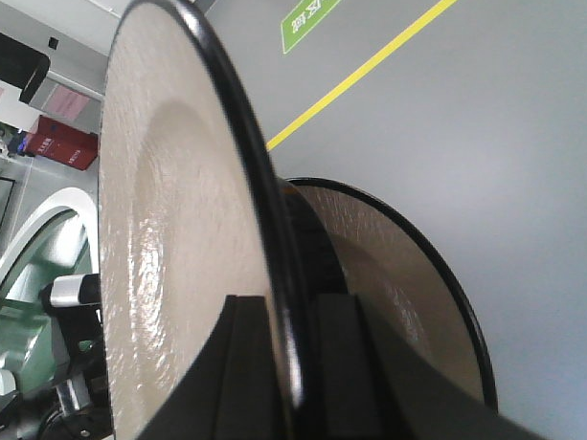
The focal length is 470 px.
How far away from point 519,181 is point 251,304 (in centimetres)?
130.7

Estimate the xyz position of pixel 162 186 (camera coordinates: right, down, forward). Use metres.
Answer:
(-0.059, -0.015, 0.215)

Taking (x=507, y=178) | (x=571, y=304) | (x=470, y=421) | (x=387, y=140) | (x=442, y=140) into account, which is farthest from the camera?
(x=387, y=140)

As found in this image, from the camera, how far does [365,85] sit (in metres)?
1.867

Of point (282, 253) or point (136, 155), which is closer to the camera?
point (282, 253)

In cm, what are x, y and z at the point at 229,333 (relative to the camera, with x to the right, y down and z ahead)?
(-1.3, 2.3, 9.7)

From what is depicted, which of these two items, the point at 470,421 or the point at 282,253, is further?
the point at 282,253

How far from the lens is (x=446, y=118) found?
4.964 feet

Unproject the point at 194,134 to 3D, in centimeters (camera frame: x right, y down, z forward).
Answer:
(-3.7, -3.2, 17.7)

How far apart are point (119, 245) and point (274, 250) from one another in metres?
0.172

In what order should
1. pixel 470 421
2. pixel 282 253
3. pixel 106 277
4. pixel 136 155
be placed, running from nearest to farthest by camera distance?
pixel 470 421, pixel 282 253, pixel 136 155, pixel 106 277

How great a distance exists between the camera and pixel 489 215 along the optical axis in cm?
129.3

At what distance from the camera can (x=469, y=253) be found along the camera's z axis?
130.8 centimetres

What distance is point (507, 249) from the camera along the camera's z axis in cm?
123.2

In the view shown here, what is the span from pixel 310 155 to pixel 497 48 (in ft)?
2.533

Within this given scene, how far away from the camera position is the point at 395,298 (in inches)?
10.85

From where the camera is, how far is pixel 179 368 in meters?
0.212

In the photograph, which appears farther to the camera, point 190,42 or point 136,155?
point 136,155

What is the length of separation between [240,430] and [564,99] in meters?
1.406

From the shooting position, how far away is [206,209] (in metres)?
0.189

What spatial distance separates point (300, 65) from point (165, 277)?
2.162 meters

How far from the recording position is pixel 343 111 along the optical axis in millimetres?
1899

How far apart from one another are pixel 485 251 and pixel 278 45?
5.548 ft
